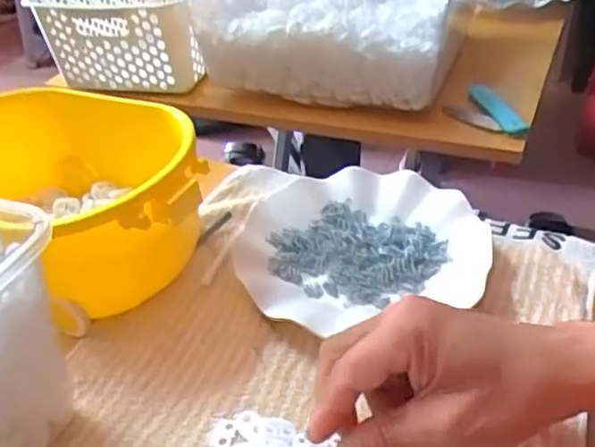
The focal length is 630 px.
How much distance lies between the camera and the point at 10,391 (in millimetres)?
318

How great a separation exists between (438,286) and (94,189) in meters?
0.302

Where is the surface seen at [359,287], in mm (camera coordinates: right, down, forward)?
(45, 46, 451)

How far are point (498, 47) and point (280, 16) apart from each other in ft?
1.243

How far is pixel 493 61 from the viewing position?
90.6 centimetres

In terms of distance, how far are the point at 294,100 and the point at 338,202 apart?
0.220 metres

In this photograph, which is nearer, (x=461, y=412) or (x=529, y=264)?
(x=461, y=412)

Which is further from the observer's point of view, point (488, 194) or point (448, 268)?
point (488, 194)

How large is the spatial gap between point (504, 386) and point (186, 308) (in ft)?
0.811

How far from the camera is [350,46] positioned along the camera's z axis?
2.031 feet

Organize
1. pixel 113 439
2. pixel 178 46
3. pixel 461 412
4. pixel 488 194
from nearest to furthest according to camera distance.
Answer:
pixel 461 412
pixel 113 439
pixel 178 46
pixel 488 194

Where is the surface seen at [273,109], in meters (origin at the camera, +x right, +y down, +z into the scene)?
(-0.026, -0.126, 0.696)

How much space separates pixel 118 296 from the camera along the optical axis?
1.421 feet

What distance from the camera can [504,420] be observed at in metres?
0.285

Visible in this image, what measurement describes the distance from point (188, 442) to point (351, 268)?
170mm

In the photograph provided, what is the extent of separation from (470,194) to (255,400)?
3.923ft

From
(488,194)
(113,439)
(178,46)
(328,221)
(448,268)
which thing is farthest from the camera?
(488,194)

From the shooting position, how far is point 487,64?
912 mm

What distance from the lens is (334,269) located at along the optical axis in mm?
466

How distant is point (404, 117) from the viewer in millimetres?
655

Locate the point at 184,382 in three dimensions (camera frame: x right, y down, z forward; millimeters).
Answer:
(-73, 102, 406)

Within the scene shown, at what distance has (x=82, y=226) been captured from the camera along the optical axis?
38.0cm

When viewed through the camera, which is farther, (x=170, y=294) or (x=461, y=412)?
(x=170, y=294)
